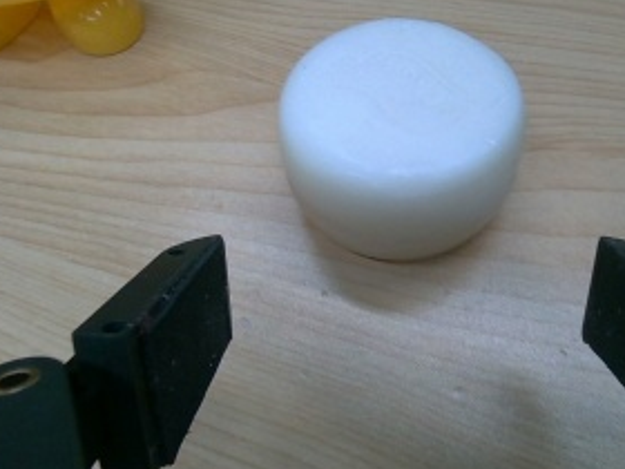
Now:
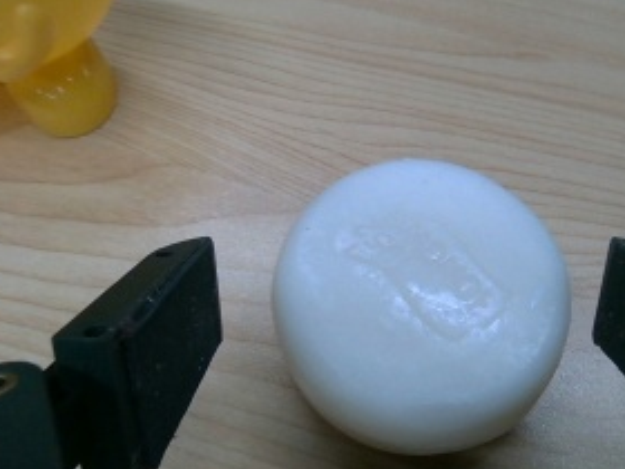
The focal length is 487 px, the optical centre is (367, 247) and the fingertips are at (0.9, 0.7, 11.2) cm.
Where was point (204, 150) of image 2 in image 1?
[221, 58]
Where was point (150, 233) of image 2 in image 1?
[177, 120]
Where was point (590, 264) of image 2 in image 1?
[560, 125]
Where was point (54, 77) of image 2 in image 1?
[93, 1]
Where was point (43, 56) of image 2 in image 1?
out of view
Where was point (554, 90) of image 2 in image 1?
out of view
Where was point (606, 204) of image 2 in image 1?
[573, 79]
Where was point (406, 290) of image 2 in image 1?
[389, 101]
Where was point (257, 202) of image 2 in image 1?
[267, 93]
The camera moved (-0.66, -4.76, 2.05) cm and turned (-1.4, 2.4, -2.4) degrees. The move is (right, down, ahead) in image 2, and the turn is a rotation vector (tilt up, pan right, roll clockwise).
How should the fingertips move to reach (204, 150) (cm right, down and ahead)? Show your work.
In image 1: (221, 58)
Lens distortion: small
Corrected for the turn = (221, 58) rotated by (1.4, -2.4, 2.4) degrees = (205, 35)
Shift in y = 35 - 150 = -115 px
Pixels from centre = 35 - 247 = -212 px
Depth = (focal length * move down - pixels from centre * move ahead) / shift = (487 * (-4.76) - (-212) * 2.05) / (-115) = (-2318.12 - (-434.6)) / (-115) = -1883.52 / (-115) = 16.4 cm
Right of the camera = (x - centre x) * depth / focal length = (204 - 367) * 16.4 / 487 = -5.5 cm
Down from the camera = (y - centre y) * depth / focal length = (150 - 247) * 16.4 / 487 = -3.3 cm
From the fingertips = (right, down, depth) - fingertips = (-5.5, -3.3, 16.4) - (0.9, 0.7, 11.2) = (-6.4, -4.0, 5.2) cm
Would closing now pinch that exact spot? no
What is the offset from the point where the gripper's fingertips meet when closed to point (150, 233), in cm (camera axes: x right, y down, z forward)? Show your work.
In image 1: (177, 120)
Lens distortion: small
Corrected for the turn = (177, 120) rotated by (1.4, -2.4, 2.4) degrees = (158, 96)
Shift in y = 96 - 233 = -137 px
Pixels from centre = 96 - 247 = -151 px
Depth = (focal length * move down - pixels from centre * move ahead) / shift = (487 * (-4.76) - (-151) * 2.05) / (-137) = (-2318.12 - (-309.55)) / (-137) = -2008.57 / (-137) = 14.7 cm
Right of the camera = (x - centre x) * depth / focal length = (150 - 367) * 14.7 / 487 = -6.6 cm
Down from the camera = (y - centre y) * depth / focal length = (233 - 247) * 14.7 / 487 = -0.4 cm
From the fingertips = (right, down, depth) - fingertips = (-6.6, -0.4, 14.7) - (0.9, 0.7, 11.2) = (-7.5, -1.1, 3.5) cm
Would closing now pinch that exact spot? no
